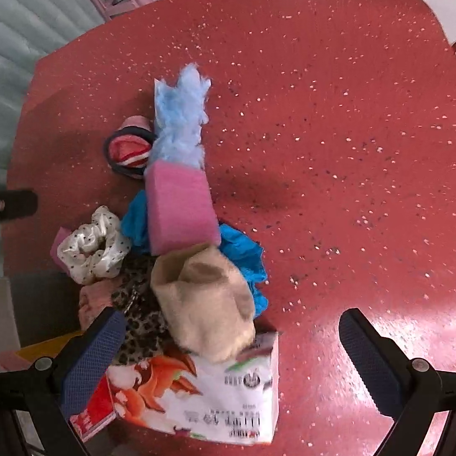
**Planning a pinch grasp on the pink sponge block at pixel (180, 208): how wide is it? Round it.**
5 cm

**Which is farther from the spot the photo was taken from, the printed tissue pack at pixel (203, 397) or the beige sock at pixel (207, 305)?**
the printed tissue pack

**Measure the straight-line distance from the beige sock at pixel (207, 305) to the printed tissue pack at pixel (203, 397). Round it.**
9 cm

